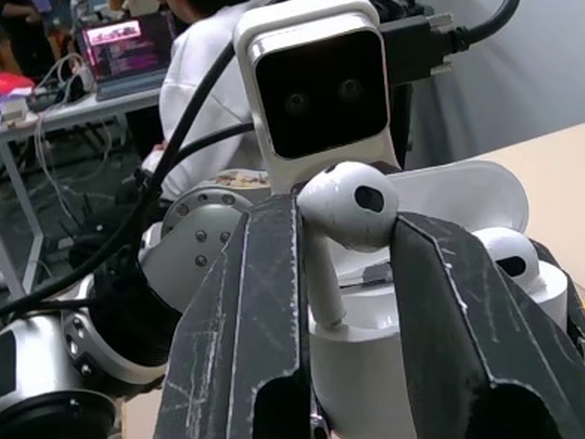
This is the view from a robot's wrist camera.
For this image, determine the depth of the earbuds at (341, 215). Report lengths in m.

Estimated at 0.095 m.

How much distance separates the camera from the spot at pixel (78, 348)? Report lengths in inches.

Maybe 11.8 in.

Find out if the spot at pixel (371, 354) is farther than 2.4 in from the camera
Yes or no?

yes

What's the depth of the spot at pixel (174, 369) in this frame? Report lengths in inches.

2.4 in or so.

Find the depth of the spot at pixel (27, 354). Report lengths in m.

Approximately 0.301 m.

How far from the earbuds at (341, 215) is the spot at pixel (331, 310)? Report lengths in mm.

Looks like 26 mm.

